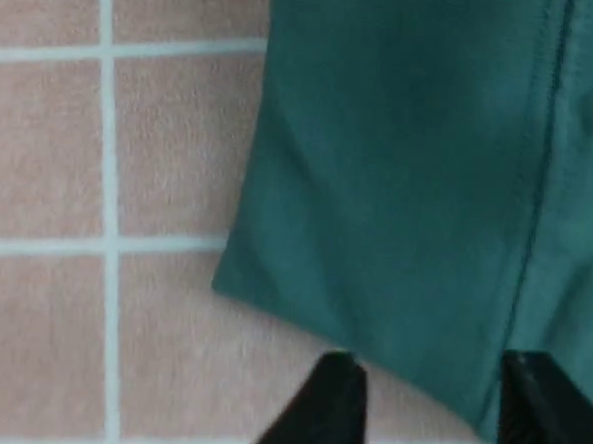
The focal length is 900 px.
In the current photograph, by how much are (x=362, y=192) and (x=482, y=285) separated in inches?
1.14

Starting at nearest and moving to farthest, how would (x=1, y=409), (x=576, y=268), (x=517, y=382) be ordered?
1. (x=517, y=382)
2. (x=576, y=268)
3. (x=1, y=409)

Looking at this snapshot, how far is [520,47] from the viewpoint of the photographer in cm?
16.4

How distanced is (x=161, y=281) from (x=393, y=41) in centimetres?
6.7

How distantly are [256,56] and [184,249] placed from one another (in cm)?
4.1

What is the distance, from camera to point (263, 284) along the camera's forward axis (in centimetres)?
18.0

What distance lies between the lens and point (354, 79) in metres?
0.175

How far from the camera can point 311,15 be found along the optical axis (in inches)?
7.03

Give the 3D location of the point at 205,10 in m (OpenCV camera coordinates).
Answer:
(-0.018, -0.043, 0.187)

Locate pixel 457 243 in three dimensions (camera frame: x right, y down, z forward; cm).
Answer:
(3.0, 0.4, 16.8)

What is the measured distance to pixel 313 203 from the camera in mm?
177

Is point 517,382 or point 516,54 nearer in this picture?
point 517,382

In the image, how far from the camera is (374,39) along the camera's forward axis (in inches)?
6.85

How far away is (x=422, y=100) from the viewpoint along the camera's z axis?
0.560ft

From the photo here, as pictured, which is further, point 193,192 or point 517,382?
point 193,192

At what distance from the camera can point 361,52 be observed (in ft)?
0.574

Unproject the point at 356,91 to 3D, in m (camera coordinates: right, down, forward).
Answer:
(0.012, -0.025, 0.175)

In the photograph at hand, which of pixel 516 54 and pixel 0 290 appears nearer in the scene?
pixel 516 54

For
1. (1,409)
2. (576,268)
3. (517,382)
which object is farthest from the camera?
(1,409)

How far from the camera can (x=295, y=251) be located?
0.178m

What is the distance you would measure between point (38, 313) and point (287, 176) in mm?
59

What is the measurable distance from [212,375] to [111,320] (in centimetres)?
2.4
